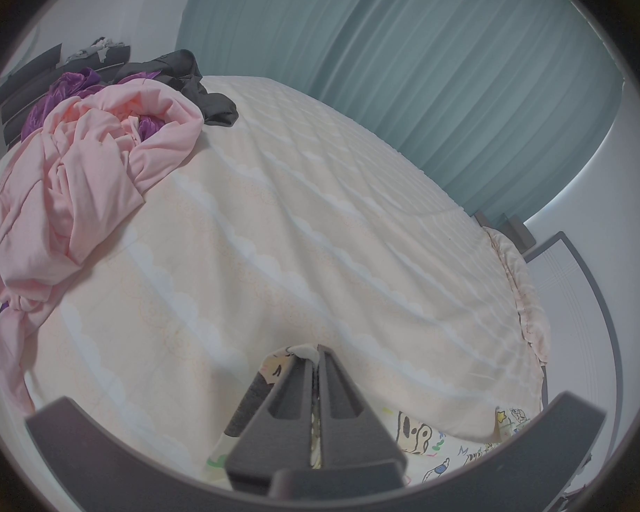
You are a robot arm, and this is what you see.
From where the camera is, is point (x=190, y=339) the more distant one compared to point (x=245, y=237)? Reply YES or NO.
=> NO
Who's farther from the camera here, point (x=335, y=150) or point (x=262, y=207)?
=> point (x=335, y=150)
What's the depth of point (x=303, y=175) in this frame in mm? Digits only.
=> 251
